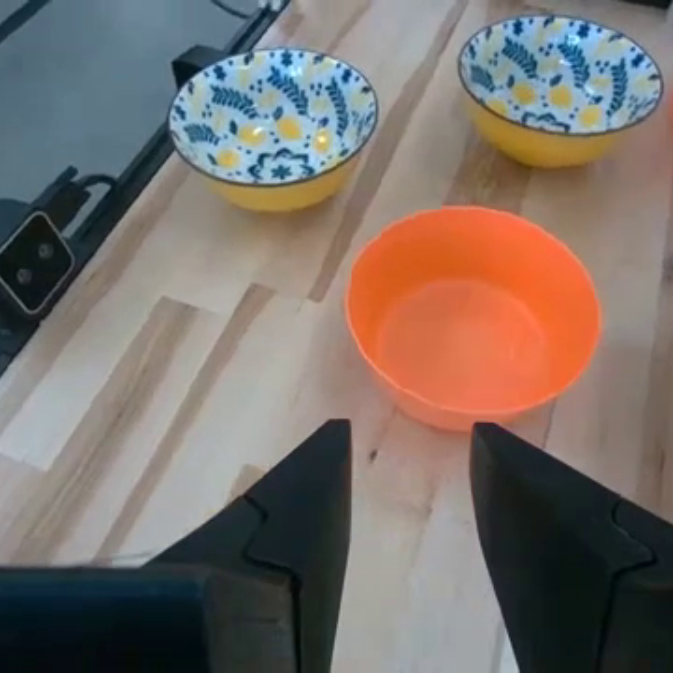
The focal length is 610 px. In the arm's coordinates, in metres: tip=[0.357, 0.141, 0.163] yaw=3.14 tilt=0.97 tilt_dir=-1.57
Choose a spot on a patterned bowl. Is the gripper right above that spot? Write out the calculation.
Patterned bowl: at (561, 81)
Where the gripper would land: (381, 622)
Gap right in the image ≈ 0.130 m
Gap up in the image ≈ 0.335 m
Image right, in the arm's axes = (cos(yaw), sin(yaw)) = (cos(3.14), sin(3.14)) = (-1.000, 0.002)
Image up, in the arm's axes = (-sin(yaw), cos(yaw)) = (-0.002, -1.000)
Move = gap right × image right + gap up × image up = 0.130 × (-1.000, 0.002) + 0.335 × (-0.002, -1.000) = (-0.131, -0.335) m
New position = tip + move = (0.357, 0.141) + (-0.131, -0.335) = (0.226, -0.194) m
Distance to move = √((-0.131)² + (-0.335)²) = 0.360 m
Lined up (within 0.02 m)? 0.360 ≥ 0.02, so no
